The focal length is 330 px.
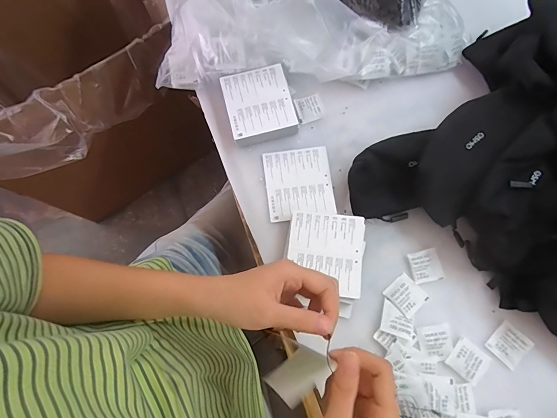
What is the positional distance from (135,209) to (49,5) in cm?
69.0

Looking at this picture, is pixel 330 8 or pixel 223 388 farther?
pixel 330 8

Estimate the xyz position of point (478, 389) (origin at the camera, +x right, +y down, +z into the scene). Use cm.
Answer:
(23.1, 20.8, 38.2)

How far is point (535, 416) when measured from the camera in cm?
37.5

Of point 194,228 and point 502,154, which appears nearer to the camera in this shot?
point 502,154

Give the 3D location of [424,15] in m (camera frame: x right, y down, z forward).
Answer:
(0.218, -0.289, 0.495)

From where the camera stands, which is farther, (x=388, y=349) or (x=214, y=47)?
(x=214, y=47)

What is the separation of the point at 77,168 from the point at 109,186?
5.46 inches

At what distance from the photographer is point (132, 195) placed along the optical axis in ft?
3.90

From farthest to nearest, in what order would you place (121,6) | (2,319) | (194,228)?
(121,6)
(194,228)
(2,319)

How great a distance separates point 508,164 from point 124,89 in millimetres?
782

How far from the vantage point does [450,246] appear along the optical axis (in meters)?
0.43

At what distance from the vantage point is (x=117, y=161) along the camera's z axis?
0.98 m

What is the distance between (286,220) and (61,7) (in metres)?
1.10

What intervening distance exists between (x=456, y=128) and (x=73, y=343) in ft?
1.48

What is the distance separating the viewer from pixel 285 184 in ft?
1.50

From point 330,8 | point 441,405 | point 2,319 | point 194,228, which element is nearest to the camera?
point 2,319

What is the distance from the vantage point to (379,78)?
0.48 m

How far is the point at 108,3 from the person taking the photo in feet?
3.41

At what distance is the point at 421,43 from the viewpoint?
469mm

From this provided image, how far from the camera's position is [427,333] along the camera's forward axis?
398mm

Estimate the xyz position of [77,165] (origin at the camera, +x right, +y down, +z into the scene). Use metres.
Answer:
(-0.557, -0.120, 0.920)

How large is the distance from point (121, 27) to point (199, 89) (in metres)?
0.88
